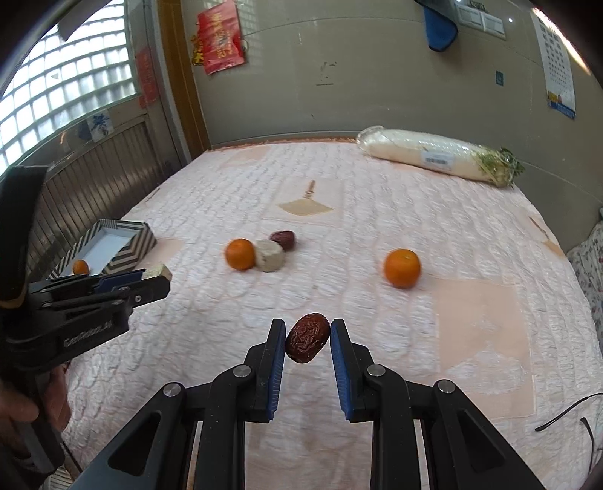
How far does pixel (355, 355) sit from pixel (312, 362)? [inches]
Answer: 3.0 inches
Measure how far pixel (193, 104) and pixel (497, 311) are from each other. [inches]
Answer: 38.8 inches
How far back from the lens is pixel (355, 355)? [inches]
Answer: 3.5 inches
